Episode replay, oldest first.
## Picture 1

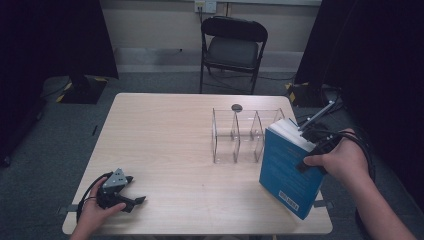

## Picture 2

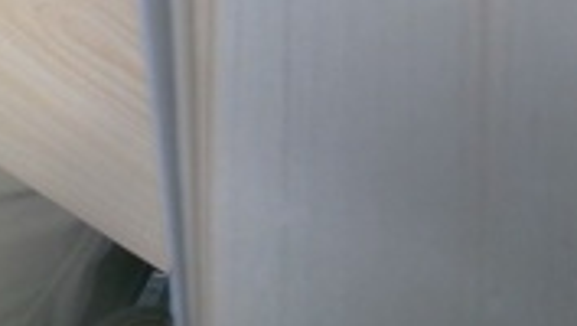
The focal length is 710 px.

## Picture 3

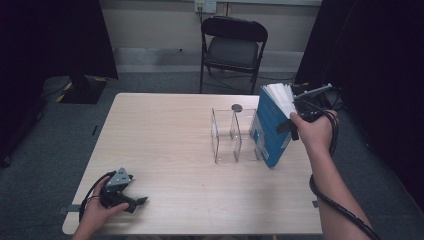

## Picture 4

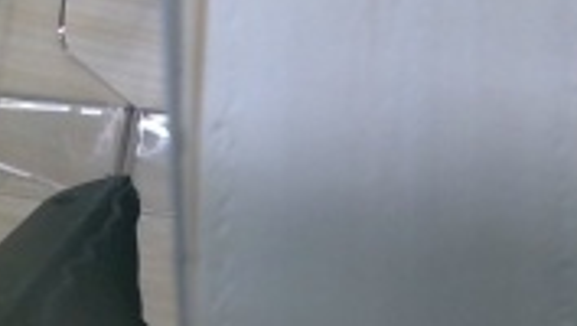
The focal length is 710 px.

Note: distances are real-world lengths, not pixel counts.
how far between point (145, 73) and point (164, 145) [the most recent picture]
3.5 cm.
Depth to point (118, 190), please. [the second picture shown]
32.2 cm.
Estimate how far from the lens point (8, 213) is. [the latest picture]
32.0 cm.
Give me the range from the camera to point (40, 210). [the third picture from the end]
40.9 cm.
